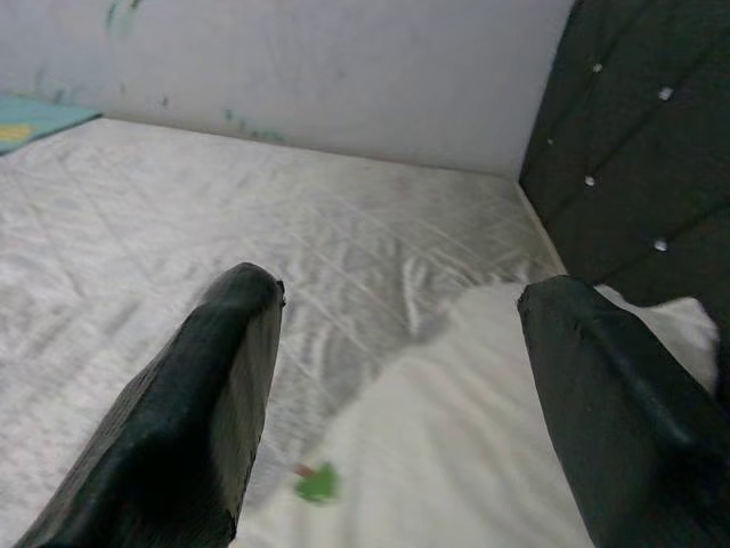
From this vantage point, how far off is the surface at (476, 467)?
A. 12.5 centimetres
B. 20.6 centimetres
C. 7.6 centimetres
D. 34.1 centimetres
D
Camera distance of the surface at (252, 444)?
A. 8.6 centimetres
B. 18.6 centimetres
A
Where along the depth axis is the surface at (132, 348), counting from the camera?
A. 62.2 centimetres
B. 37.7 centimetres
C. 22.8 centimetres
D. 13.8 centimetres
A
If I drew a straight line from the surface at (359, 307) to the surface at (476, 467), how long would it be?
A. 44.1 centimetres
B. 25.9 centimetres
A
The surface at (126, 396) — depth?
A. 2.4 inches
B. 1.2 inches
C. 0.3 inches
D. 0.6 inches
A
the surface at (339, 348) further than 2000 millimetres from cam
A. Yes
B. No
B
